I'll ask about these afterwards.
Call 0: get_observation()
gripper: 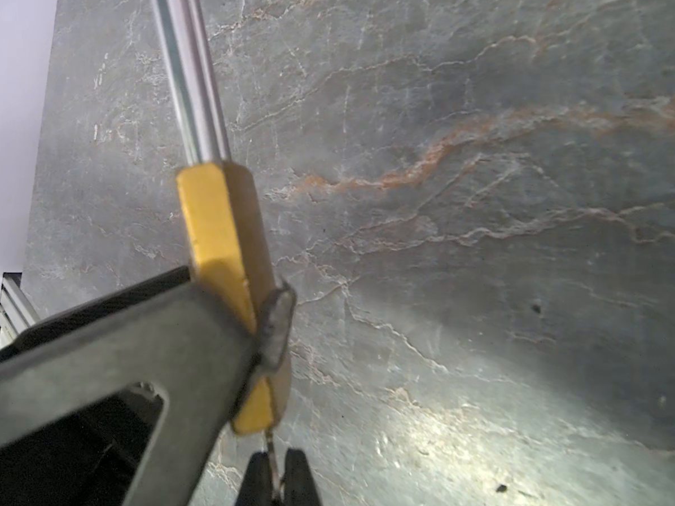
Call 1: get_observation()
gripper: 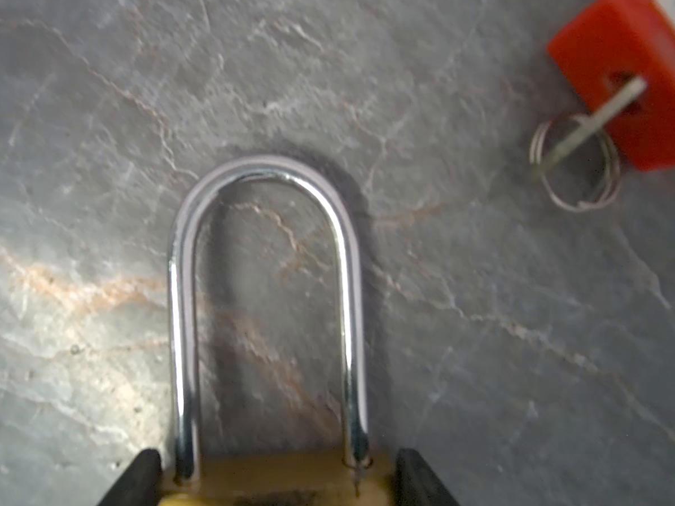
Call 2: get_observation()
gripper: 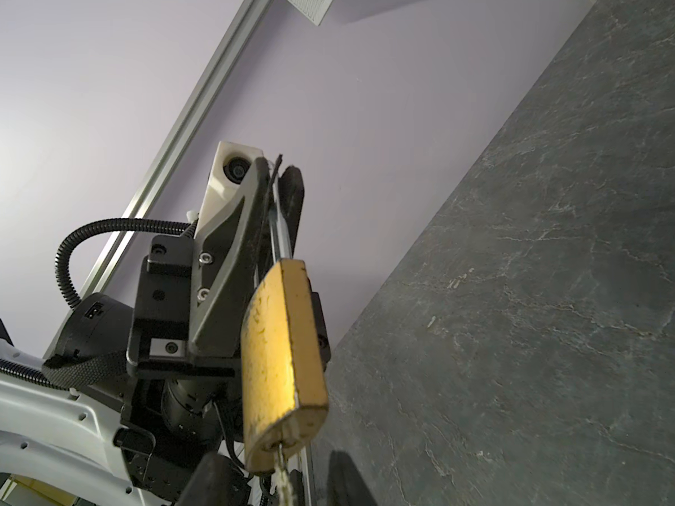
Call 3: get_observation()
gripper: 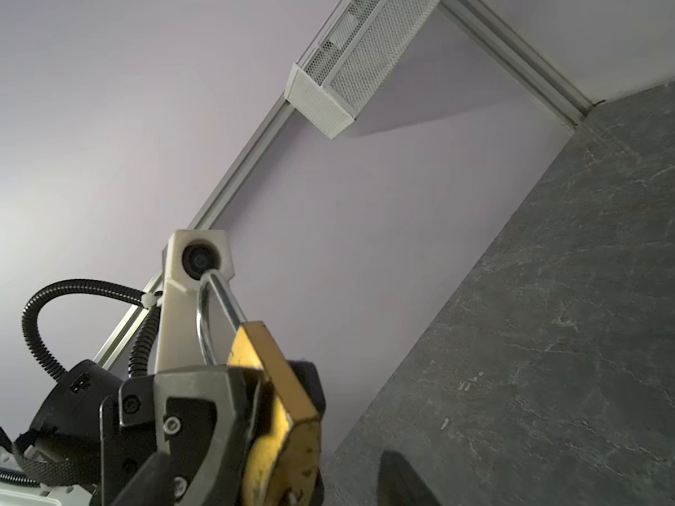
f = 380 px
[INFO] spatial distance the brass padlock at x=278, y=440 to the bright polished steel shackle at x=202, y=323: 109 mm
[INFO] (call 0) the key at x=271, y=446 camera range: 86 mm
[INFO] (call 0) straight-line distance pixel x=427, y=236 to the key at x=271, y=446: 112 mm
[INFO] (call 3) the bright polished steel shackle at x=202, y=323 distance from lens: 197 mm
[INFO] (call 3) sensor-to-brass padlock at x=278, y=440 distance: 105 mm
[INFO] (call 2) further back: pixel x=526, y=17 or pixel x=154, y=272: pixel x=526, y=17
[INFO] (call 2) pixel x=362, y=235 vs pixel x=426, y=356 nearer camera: pixel x=426, y=356
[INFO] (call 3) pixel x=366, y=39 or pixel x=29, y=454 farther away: pixel x=366, y=39
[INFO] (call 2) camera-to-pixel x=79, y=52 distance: 526 mm
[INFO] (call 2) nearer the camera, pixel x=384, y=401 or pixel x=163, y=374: pixel x=163, y=374
